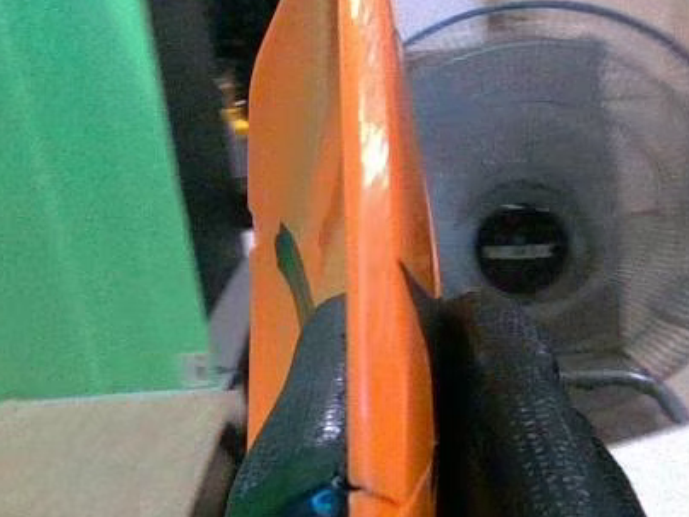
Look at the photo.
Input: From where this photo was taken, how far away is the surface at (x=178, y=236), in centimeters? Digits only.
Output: 45.9
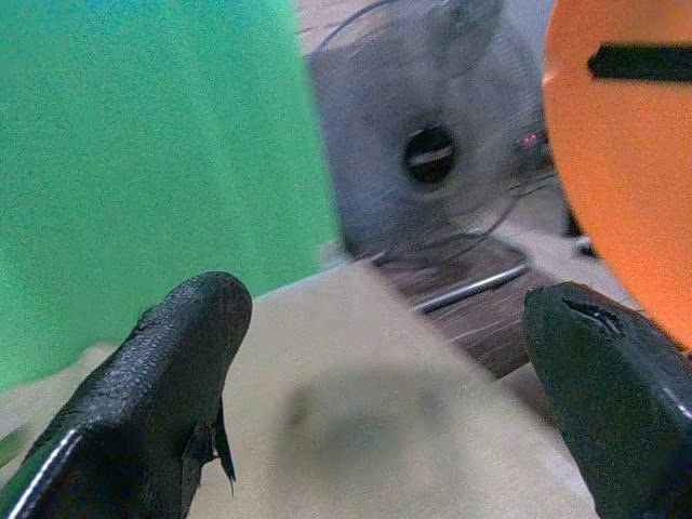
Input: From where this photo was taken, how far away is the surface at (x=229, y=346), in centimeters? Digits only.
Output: 9.1
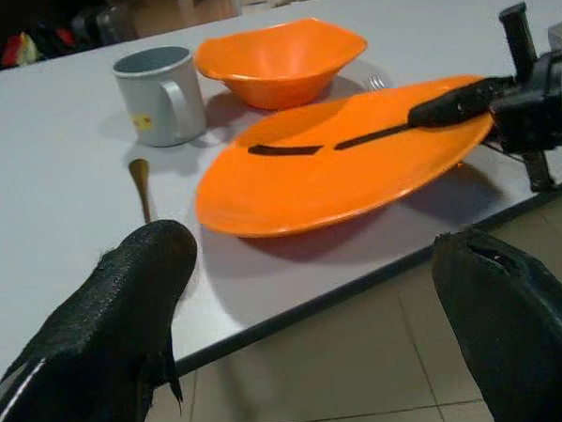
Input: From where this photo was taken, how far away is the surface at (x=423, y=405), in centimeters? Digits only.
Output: 81.4
